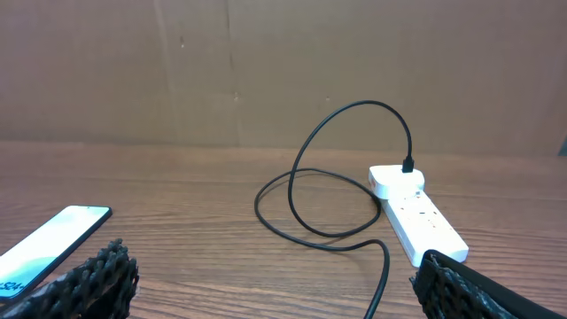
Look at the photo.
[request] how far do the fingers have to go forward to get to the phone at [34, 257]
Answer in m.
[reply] 0.187m
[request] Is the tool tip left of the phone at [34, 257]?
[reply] no
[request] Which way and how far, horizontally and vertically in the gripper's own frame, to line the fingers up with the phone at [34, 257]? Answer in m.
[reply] left: 0.297m and down: 0.179m
